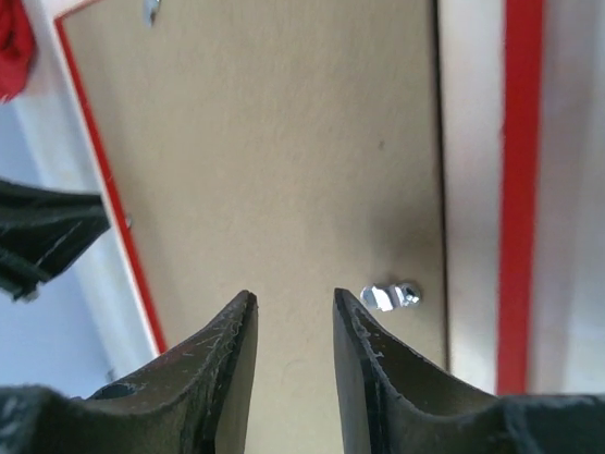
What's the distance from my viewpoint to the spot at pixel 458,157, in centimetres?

I'd say 12.4 cm.

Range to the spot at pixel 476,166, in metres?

The spot at pixel 476,166 sits about 0.121 m away.

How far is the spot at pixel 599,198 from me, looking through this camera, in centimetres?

It's 11.5 cm away.

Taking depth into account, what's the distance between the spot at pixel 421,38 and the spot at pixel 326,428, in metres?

approx 0.194 m

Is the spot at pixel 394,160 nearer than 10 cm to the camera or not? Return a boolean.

False

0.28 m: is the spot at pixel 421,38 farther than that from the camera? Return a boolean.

False

